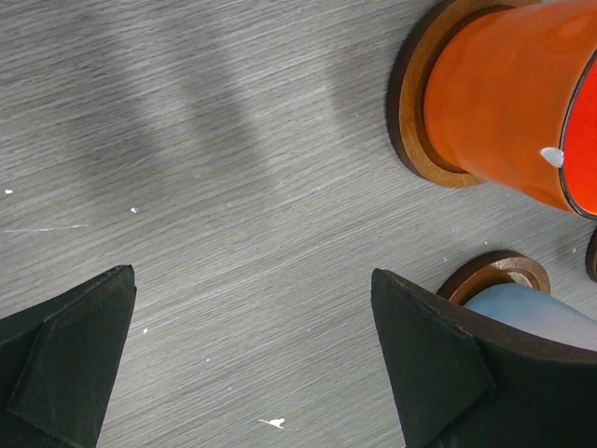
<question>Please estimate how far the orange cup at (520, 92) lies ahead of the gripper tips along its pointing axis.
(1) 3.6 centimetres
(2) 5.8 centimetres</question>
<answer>(2)</answer>
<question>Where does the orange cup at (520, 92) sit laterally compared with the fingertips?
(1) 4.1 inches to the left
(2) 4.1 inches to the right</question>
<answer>(2)</answer>
